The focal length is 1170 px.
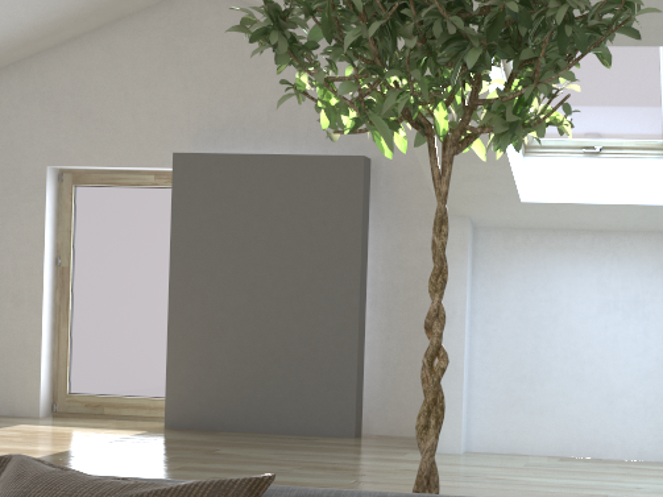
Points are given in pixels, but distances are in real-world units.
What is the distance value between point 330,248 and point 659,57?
3.43 m

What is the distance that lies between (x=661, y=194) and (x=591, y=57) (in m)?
1.27

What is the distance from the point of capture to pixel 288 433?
31.2ft

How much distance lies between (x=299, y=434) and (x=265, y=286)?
1.22 metres

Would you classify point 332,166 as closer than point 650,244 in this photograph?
No

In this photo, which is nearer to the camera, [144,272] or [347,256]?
[347,256]

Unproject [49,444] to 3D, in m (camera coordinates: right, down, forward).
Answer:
(-1.93, 1.38, 8.51)

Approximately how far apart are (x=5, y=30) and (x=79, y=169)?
1290mm

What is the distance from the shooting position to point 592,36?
230 cm

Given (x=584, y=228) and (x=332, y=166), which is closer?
(x=584, y=228)

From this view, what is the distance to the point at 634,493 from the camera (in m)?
6.52

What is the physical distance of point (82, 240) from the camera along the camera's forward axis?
423 inches

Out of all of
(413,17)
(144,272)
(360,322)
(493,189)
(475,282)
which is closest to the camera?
(413,17)

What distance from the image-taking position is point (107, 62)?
10539 millimetres

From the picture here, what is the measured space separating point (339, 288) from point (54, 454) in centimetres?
257

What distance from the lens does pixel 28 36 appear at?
10346 mm

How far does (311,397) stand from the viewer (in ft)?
31.0

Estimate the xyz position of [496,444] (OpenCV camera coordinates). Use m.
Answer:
(1.19, 1.43, 8.44)

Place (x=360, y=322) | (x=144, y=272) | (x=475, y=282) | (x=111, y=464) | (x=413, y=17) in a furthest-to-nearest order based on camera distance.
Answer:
(x=144, y=272)
(x=360, y=322)
(x=475, y=282)
(x=111, y=464)
(x=413, y=17)

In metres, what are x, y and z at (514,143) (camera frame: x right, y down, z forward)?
(0.36, -0.21, 2.34)

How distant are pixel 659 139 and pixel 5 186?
5.79 metres

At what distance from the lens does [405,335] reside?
31.4ft

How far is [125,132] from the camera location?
1044 cm
